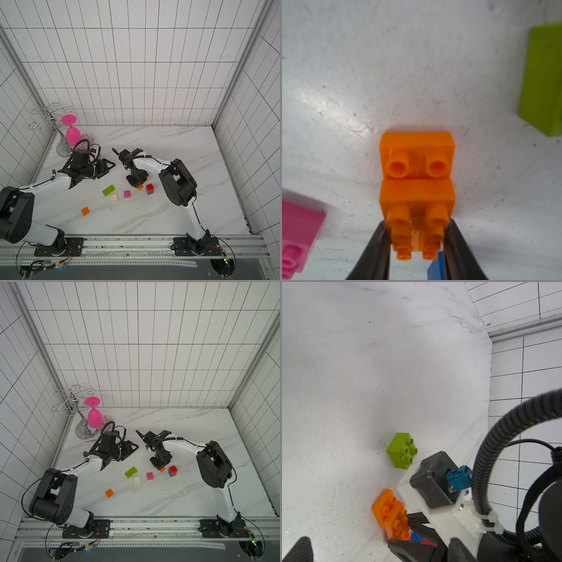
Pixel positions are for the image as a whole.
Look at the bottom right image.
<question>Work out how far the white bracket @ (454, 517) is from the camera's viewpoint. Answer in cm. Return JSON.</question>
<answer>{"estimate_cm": 16.3}</answer>
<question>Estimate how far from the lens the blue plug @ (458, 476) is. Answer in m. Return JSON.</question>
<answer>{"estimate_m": 0.152}</answer>
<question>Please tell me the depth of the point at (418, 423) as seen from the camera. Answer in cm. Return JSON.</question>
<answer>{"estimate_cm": 31.8}</answer>
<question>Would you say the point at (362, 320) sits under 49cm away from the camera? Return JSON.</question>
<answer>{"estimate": true}</answer>
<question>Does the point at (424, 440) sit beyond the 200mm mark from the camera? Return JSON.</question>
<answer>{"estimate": true}</answer>
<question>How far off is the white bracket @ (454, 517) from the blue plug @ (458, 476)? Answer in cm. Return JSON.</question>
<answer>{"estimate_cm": 3.6}</answer>
